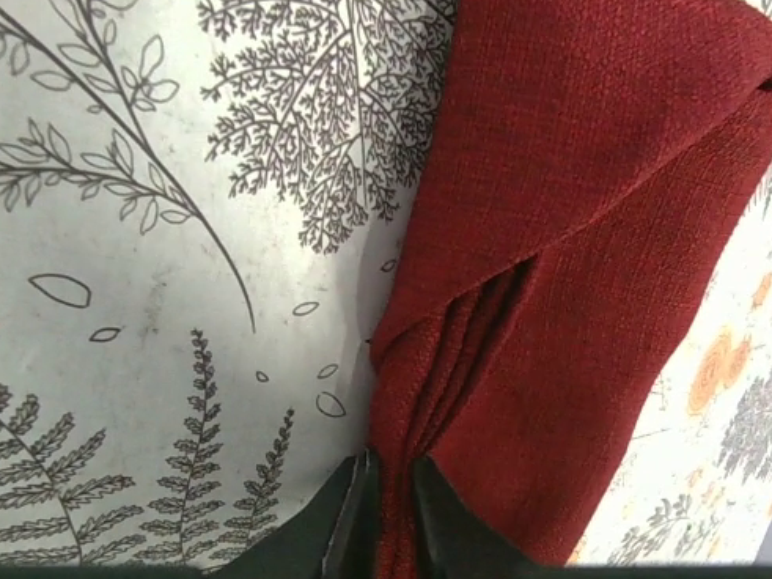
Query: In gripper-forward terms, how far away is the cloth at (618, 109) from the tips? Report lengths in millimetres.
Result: ~37 mm.
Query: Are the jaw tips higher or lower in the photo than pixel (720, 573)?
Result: Higher.
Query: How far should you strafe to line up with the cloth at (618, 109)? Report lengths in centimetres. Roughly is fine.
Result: 4 cm to the right.
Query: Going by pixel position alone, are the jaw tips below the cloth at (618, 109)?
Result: Yes.
